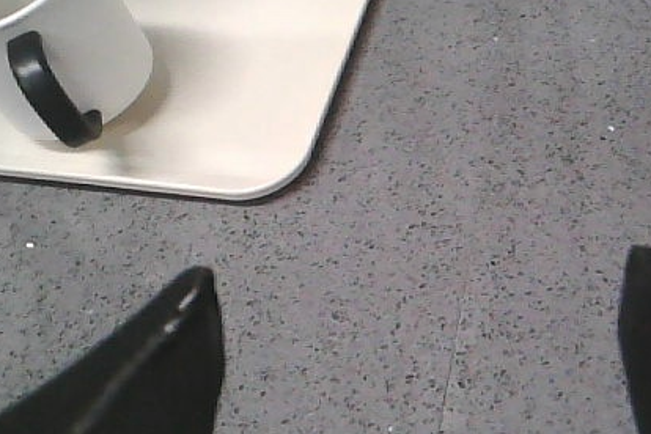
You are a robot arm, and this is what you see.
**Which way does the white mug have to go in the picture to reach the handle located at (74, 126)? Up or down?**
down

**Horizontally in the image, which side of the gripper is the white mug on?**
left

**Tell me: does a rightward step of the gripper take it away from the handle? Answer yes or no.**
Yes.

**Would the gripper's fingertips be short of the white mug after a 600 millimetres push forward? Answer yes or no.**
No.

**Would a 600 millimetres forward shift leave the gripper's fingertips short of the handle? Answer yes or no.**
No.

